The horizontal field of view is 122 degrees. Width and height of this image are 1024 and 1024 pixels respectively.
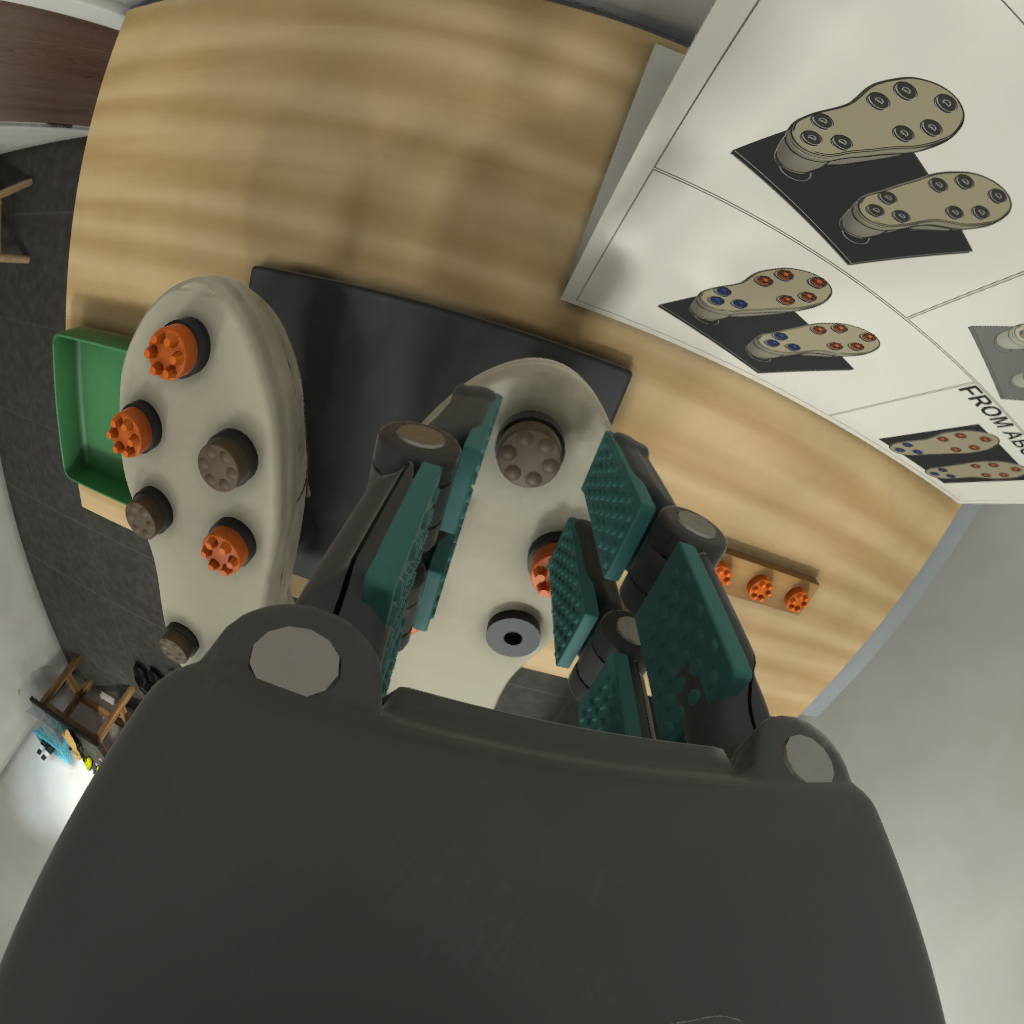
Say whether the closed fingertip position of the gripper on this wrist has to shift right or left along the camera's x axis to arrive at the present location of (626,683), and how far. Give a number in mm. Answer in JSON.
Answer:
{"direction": "right", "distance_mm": 20}

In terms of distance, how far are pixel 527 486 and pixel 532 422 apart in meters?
0.02

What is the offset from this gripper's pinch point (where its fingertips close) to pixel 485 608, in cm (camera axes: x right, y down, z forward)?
(-1.6, 4.2, 8.4)

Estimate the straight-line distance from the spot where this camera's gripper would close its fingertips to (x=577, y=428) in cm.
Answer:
5.6

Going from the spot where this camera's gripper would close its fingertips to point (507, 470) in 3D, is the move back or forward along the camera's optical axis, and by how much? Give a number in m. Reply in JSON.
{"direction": "forward", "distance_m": 0.034}

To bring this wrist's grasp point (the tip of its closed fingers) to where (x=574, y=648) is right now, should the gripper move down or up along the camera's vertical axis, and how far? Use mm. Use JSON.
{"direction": "down", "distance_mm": 33}

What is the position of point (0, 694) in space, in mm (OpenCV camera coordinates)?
(-2702, 964, 1348)

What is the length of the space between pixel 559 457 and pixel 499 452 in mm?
20

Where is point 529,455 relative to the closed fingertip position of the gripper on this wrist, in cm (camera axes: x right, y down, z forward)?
(0.2, -2.0, 3.1)

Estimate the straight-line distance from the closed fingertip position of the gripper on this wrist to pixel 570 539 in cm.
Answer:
1.9

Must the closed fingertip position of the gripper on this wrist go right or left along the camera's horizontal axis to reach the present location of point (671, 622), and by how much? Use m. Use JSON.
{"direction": "right", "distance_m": 0.023}

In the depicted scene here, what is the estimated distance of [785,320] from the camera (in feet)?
0.68

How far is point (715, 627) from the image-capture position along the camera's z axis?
0.07 m

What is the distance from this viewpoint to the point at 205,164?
23.3 centimetres

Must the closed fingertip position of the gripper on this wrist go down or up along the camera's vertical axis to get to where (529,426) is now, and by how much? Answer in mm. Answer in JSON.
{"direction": "up", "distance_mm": 29}

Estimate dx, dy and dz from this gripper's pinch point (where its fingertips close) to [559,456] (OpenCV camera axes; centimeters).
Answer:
(1.2, -2.0, 3.1)

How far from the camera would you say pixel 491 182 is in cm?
24.7

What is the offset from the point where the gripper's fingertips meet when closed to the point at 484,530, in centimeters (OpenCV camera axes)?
(-1.5, 0.6, 6.3)

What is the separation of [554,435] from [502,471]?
0.071ft

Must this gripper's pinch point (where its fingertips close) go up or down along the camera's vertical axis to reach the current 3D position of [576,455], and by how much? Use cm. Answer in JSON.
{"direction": "up", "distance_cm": 2.2}
